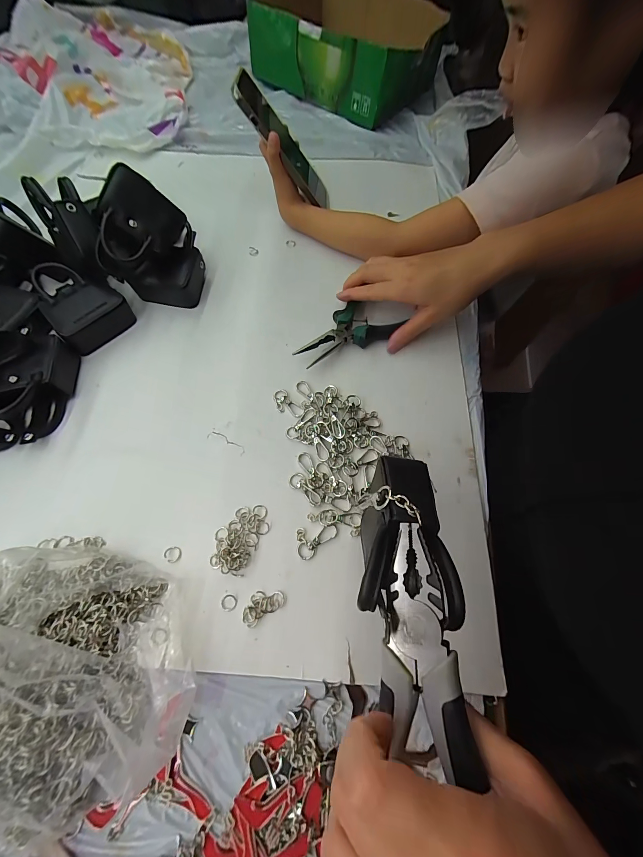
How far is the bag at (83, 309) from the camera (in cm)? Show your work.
Edges: (45, 263), (104, 345)
Physical span ≈ 11.6 cm
Apparent span = √((104 - 45)² + (345 - 263)²) = 101 px
Focal length ≈ 320 px
Distance from the camera = focal length × physical span / apparent span = 320 × 11.6 / 101 = 36.8 cm
